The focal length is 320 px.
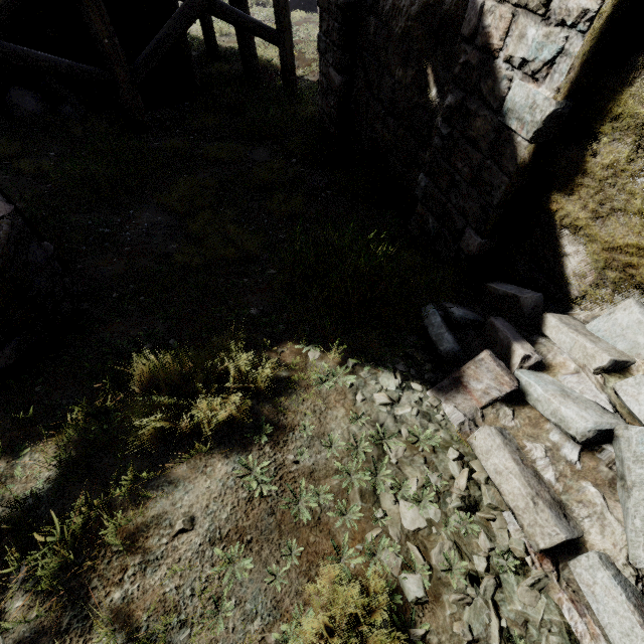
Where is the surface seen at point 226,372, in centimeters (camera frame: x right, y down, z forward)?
(-81, 43, 275)

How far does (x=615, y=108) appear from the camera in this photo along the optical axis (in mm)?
2297

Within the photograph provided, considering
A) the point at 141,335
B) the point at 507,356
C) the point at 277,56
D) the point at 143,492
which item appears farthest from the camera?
the point at 277,56

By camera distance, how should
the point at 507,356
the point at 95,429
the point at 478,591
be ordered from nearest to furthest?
1. the point at 478,591
2. the point at 95,429
3. the point at 507,356

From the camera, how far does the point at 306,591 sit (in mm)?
1729

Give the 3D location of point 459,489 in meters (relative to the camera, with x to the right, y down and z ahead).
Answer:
(0.92, 1.12, 2.15)

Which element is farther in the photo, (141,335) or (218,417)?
(141,335)

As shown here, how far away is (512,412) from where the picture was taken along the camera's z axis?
2395 mm

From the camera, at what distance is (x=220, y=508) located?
2039 millimetres

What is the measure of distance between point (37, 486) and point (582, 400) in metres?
3.64

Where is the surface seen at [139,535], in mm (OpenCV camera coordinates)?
(-1083, 1268, 1909)

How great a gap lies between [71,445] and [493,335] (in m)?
3.47

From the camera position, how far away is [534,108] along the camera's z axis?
8.29 ft

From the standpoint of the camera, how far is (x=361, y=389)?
277 centimetres

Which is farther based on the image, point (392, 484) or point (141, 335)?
point (141, 335)

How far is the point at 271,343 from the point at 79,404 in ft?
5.26

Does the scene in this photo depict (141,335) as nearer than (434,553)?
No

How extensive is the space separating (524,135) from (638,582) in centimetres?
306

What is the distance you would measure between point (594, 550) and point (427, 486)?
0.88 meters

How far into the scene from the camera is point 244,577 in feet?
5.78

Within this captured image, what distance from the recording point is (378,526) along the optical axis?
200 centimetres

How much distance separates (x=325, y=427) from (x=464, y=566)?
118 centimetres

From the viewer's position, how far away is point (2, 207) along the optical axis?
270 centimetres
